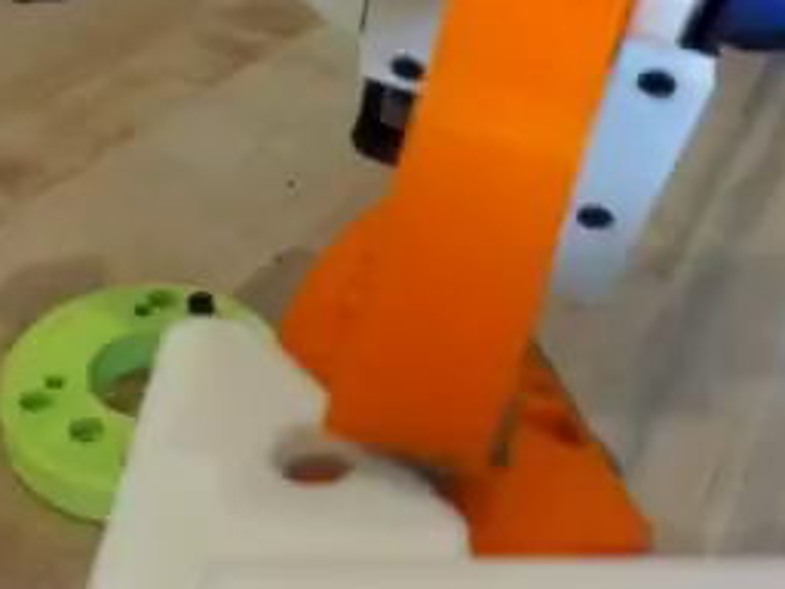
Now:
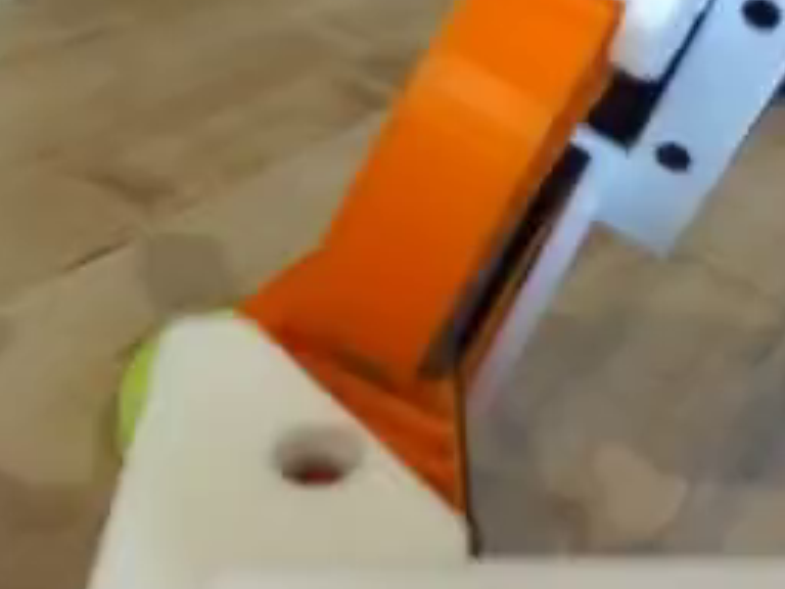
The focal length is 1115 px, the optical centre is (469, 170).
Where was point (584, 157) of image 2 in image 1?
hidden
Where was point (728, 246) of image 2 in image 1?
hidden
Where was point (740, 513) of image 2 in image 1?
[654, 433]
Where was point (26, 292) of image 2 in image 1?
out of view
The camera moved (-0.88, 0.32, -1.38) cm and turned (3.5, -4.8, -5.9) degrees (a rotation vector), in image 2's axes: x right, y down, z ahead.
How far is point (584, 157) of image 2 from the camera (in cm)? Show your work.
Same point in image 1: hidden, so can't triangulate
Depth ≈ 21.5 cm
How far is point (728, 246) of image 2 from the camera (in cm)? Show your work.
Same point in image 1: hidden, so can't triangulate
Depth ≈ 54.5 cm
